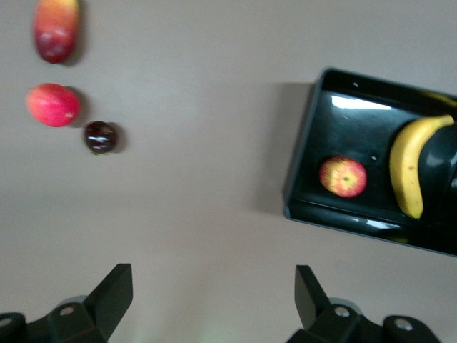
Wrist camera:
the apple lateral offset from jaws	right: 0.199 m
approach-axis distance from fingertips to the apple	0.308 m
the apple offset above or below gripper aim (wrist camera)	up: 0.030 m
